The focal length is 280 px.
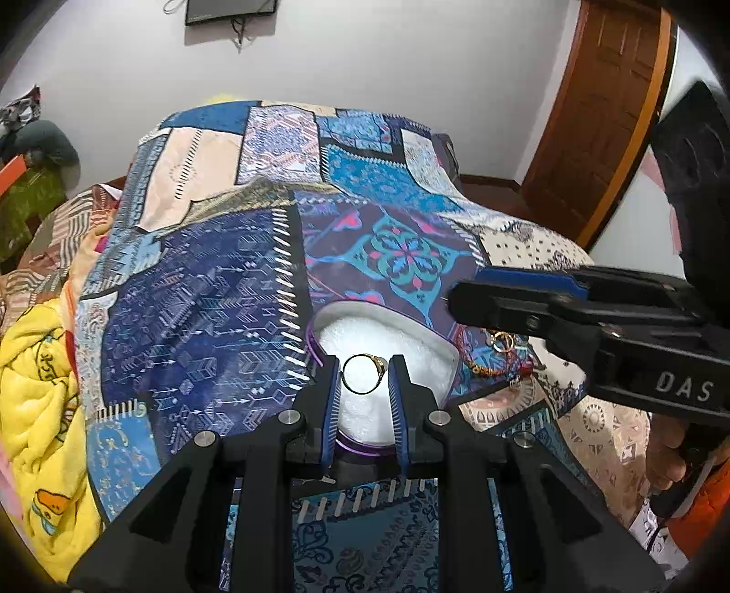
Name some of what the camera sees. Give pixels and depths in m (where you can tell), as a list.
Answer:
- wooden door (598, 119)
- yellow blanket (41, 402)
- blue patchwork bedspread (219, 292): 0.197 m
- round purple-rimmed box (411, 325): 0.192 m
- thin gold ring (360, 374)

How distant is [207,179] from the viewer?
0.420m

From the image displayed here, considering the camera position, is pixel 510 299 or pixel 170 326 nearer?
pixel 510 299

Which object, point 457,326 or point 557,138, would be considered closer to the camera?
point 457,326

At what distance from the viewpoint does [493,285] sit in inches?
3.89

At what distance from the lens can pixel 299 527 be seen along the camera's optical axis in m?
0.108

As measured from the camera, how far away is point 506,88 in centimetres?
129.8

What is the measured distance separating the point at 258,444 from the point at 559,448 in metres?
0.220

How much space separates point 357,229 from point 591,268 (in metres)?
0.204

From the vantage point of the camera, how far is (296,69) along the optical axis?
96.8 cm

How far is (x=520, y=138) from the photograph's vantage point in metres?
1.661

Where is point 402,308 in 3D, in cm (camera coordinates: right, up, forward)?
(3.0, -1.2, 23.4)

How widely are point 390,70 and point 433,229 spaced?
133.9 centimetres

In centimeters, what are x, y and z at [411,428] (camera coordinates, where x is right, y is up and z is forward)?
(1.3, -4.0, 7.6)

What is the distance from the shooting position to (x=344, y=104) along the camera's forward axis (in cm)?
119.3

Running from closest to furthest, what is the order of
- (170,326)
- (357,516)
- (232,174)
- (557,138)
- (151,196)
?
(357,516) < (170,326) < (151,196) < (232,174) < (557,138)

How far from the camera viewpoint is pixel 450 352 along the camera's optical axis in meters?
0.178

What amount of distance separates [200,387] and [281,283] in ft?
0.345
